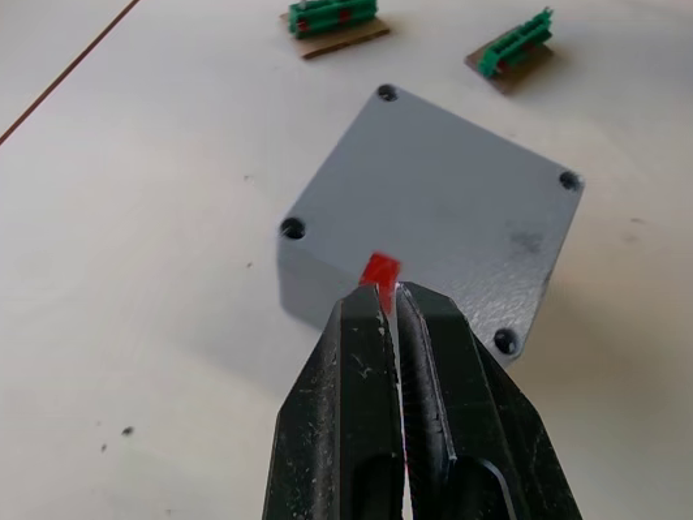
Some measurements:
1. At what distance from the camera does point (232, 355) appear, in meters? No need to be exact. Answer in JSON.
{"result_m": 0.18}
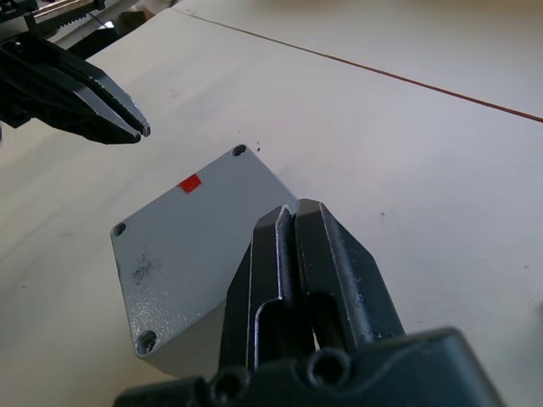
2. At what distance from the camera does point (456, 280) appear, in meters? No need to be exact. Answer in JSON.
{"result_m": 0.14}
